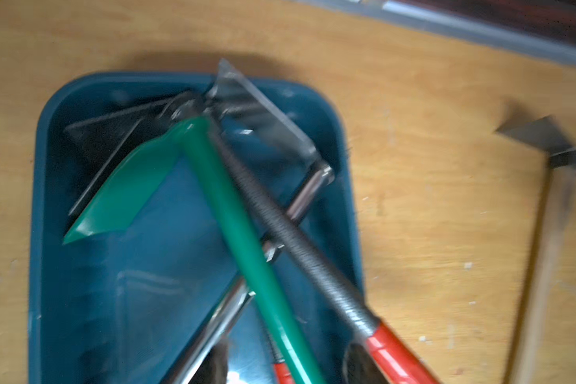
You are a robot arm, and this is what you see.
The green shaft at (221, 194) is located 0.125 m from the end effector's fingertips.
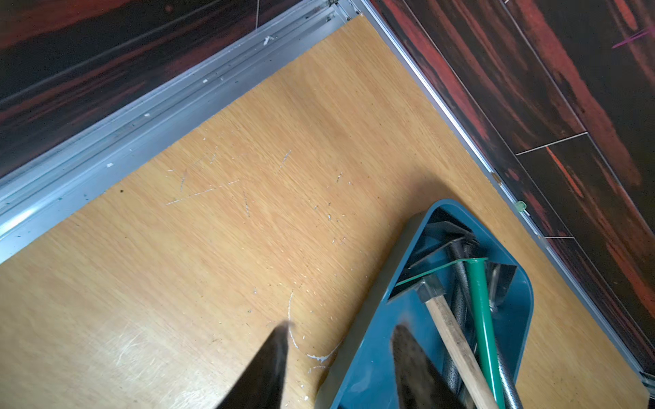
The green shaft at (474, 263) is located 0.307 m from the end effector's fingertips.
